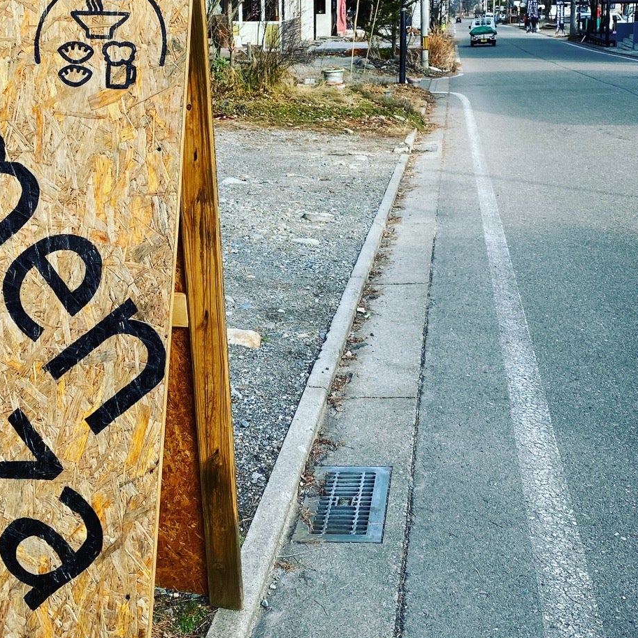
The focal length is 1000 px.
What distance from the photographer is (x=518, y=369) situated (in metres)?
5.84

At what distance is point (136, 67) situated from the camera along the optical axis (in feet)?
8.44

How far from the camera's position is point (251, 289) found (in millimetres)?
7713

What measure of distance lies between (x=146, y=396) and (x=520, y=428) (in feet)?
9.71

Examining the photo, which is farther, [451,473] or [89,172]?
[451,473]

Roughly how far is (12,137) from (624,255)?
6.79m

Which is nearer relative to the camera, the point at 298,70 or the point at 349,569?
the point at 349,569

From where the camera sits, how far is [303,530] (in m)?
4.13

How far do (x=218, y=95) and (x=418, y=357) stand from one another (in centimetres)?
1451

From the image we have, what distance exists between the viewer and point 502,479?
449cm

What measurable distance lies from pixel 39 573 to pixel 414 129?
53.3 ft

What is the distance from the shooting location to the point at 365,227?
393 inches

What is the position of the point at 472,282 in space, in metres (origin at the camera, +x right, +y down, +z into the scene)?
(1.19, -0.28, 7.83)

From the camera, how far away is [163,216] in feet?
8.22

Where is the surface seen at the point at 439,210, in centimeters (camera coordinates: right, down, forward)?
(130, -117, 1091)

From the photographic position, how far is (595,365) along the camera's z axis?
5.89m

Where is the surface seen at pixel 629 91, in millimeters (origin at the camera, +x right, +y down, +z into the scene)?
(7417, -5439, 24431)

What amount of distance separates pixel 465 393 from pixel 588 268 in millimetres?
3011

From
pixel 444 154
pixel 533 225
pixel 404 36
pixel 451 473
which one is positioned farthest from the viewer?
pixel 404 36

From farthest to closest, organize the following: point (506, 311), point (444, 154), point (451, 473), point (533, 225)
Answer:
point (444, 154), point (533, 225), point (506, 311), point (451, 473)

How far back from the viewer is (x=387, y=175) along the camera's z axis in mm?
13280

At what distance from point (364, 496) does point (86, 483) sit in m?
2.14

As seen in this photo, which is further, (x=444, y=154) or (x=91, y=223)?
(x=444, y=154)
